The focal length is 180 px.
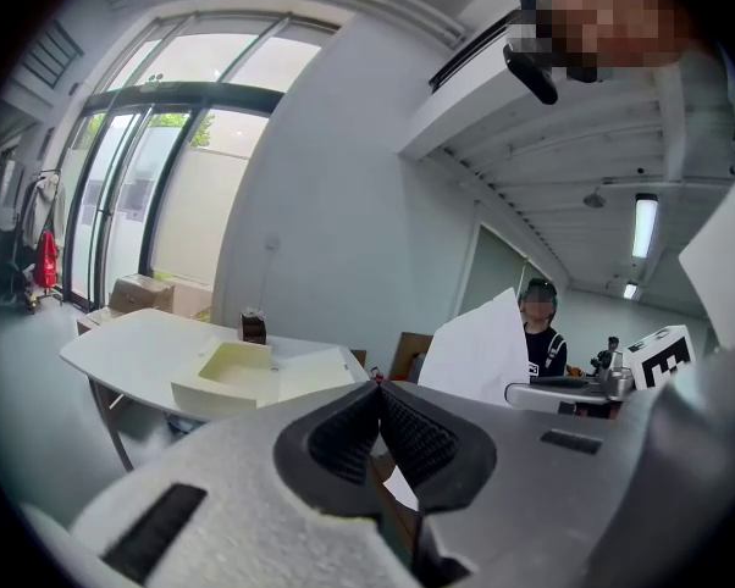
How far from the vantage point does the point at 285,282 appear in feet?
4.477

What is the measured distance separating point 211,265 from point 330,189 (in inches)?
49.09

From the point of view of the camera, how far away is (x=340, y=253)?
146.0cm

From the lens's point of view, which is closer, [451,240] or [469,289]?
[451,240]

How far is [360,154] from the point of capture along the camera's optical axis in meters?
1.368

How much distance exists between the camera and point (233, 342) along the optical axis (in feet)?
1.954

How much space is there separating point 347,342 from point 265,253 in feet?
3.264

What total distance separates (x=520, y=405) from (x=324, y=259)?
1.440 m

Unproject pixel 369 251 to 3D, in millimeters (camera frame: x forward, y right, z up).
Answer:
(1536, 14, 358)

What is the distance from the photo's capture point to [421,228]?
1.658 metres

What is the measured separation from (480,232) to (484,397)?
2530mm

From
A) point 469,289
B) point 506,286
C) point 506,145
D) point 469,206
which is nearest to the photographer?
point 506,145

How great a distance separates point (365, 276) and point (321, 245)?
44.1 cm

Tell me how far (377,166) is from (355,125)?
1.493 feet

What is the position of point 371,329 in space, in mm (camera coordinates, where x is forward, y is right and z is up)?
(1657, 38, -329)

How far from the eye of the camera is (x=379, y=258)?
157.0cm

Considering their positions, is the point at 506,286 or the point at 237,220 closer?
the point at 237,220

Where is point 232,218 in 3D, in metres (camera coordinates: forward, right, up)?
(1.146, -1.003, 0.551)

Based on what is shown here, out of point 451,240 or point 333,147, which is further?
point 451,240

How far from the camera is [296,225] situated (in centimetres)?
132.2

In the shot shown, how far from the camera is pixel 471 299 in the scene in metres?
2.197

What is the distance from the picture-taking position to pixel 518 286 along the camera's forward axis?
8.510 ft

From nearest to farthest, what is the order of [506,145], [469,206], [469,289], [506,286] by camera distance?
[506,145] < [469,206] < [469,289] < [506,286]
